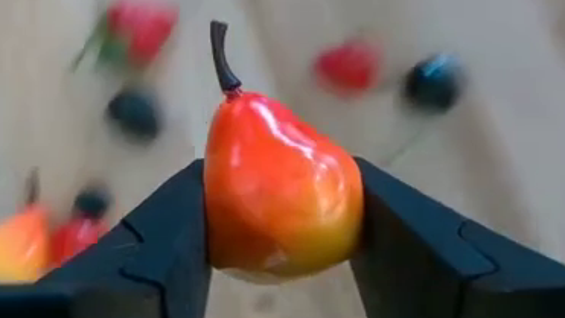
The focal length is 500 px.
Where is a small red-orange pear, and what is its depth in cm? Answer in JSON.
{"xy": [279, 192], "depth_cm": 8.7}
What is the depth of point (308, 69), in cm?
23.7
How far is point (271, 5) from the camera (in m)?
0.24
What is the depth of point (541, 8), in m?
0.23
